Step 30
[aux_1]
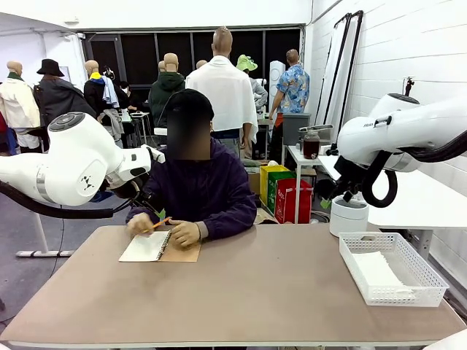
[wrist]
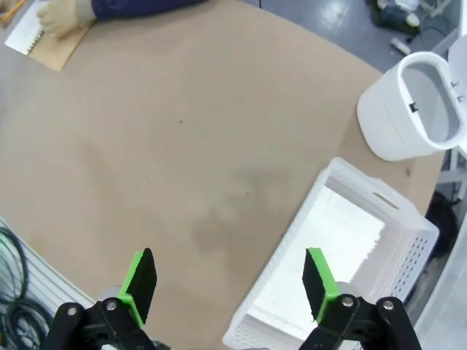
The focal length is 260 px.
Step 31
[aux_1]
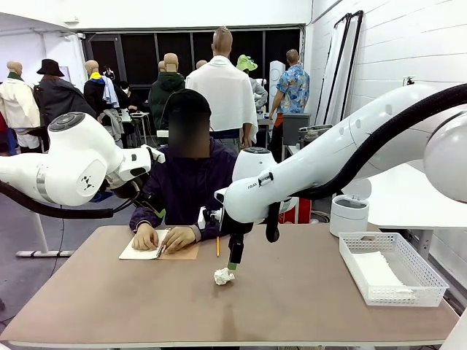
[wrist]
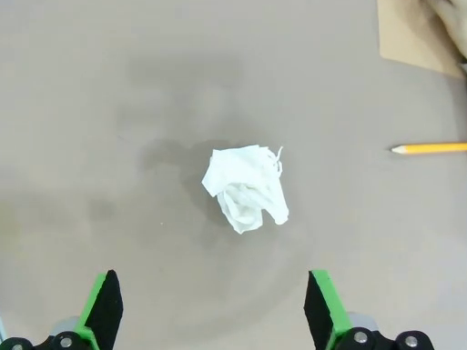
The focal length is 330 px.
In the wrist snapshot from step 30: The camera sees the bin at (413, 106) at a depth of 26.2 cm.
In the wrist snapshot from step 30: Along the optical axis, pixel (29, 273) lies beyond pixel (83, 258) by 14.3 cm.
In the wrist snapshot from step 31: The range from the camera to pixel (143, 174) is 23.4 cm.
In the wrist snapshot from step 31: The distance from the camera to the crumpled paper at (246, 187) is 21.5 cm.
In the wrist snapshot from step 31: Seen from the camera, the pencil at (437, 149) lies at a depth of 26.8 cm.
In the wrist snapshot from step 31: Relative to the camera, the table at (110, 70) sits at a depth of 21.8 cm.
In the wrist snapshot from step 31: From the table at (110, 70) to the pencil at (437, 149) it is 28.7 cm.
